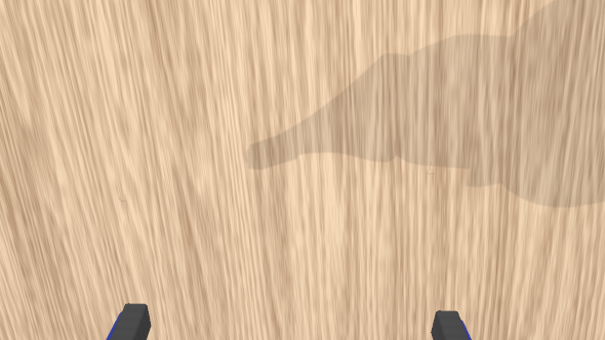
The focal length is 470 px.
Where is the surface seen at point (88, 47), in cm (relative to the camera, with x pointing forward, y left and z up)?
(17.4, 8.0, 4.6)

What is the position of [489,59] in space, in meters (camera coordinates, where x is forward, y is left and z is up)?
(0.165, -0.065, 0.038)

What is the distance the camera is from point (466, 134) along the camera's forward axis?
17.4 cm

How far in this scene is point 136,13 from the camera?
169mm

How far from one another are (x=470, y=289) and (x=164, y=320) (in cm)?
13.4

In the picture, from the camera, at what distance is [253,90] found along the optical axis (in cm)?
17.5

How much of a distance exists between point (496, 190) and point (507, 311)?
54mm

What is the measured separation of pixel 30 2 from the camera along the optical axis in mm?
171

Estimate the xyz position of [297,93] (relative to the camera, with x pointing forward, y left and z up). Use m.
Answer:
(0.174, 0.002, 0.028)

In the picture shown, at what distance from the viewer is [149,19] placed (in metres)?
0.169

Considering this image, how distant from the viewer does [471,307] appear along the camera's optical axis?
0.196 meters

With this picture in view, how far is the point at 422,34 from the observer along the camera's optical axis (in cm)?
16.4

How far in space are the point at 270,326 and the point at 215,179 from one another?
7.1cm

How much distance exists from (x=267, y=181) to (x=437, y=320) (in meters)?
0.087

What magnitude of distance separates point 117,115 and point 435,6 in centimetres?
12.4

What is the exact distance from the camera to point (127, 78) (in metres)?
0.177

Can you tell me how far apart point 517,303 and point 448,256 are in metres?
0.036

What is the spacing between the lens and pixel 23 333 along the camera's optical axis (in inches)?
8.65
